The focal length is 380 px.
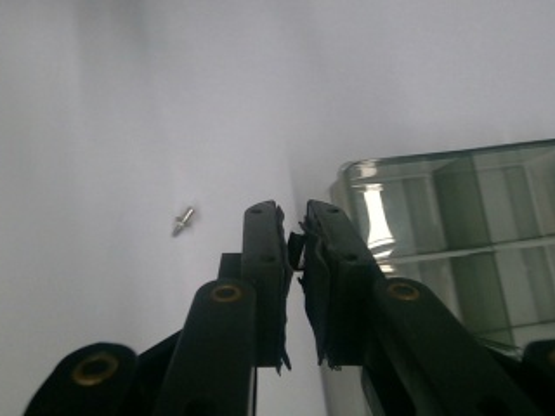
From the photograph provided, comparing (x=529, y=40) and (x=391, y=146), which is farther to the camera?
(x=529, y=40)

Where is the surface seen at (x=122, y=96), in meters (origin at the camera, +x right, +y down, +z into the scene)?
(-0.092, -0.066, 0.217)

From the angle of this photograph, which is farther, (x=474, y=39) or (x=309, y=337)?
(x=474, y=39)

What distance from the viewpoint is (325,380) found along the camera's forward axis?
0.205 m

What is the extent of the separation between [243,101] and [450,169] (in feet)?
0.400

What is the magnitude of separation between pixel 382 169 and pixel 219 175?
3.79 inches

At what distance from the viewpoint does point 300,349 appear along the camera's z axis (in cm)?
20.6

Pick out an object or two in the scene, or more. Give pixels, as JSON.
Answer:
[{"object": "grey see-through organizer box", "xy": [479, 215]}]

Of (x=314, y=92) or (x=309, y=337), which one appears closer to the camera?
(x=309, y=337)

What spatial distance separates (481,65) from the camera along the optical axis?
0.248 meters

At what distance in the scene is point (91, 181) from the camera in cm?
20.7

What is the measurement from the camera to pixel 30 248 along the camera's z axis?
0.198m

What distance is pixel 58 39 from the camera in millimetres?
219

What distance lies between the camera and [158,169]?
213 mm

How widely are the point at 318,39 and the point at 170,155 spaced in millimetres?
117

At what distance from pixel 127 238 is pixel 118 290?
1.12 inches

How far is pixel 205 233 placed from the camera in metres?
0.210

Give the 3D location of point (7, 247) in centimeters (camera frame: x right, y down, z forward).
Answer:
(-14.8, 2.1, 19.7)
